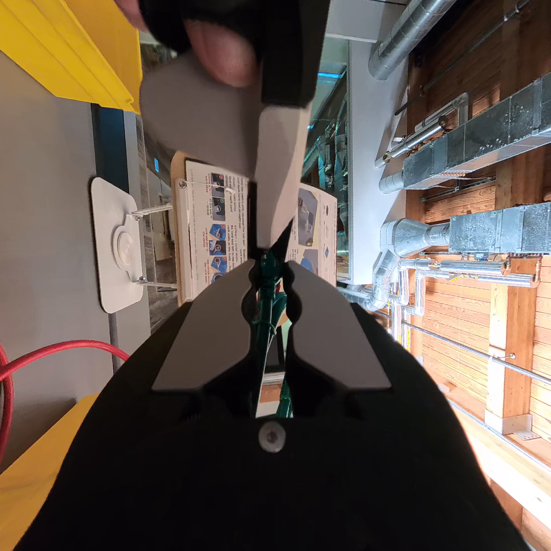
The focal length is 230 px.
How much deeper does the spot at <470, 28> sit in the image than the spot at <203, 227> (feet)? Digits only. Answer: 6.5
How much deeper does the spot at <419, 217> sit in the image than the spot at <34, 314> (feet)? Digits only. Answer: 9.4
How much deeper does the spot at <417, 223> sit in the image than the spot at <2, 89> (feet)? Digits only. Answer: 7.5
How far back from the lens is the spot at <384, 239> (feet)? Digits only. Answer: 9.6
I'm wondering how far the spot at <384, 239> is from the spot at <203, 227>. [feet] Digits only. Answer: 9.7
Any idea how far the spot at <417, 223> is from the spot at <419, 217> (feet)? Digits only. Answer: 2.4
